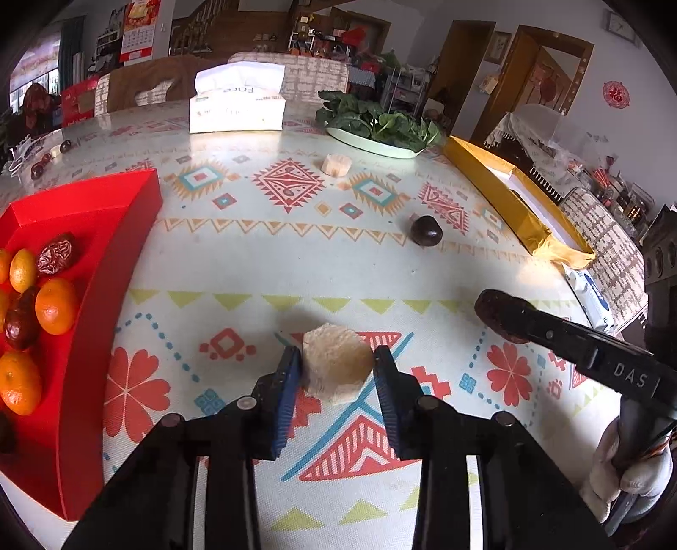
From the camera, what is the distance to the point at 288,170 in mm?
256

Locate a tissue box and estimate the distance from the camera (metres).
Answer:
(236,108), 0.279 metres

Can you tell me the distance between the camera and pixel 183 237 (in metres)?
0.165

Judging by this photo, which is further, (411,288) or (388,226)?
(388,226)

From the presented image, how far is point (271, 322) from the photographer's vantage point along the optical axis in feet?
0.467

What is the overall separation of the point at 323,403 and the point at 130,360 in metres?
0.107

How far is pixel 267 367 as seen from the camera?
0.410 feet

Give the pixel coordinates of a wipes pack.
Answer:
(590,292)

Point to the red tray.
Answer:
(106, 262)

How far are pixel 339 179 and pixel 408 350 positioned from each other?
0.196m

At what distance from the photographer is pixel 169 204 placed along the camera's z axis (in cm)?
18.5

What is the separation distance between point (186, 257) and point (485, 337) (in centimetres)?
22.3

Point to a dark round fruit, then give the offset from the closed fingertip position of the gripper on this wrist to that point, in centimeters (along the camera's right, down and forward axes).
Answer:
(426, 231), offset (7.5, -8.0, 7.5)

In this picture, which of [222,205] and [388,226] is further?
[388,226]

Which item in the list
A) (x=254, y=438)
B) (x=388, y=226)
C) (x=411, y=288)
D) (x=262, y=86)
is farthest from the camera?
(x=262, y=86)

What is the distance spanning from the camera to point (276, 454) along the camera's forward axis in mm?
66

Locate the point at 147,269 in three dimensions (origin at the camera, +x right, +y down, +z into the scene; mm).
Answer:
(-128, -11, 141)

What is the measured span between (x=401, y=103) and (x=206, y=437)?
4.162 m

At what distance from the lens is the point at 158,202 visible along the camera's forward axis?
172 mm

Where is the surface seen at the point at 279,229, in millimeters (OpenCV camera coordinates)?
(-45, -43, 193)

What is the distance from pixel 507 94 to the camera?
168.5 centimetres
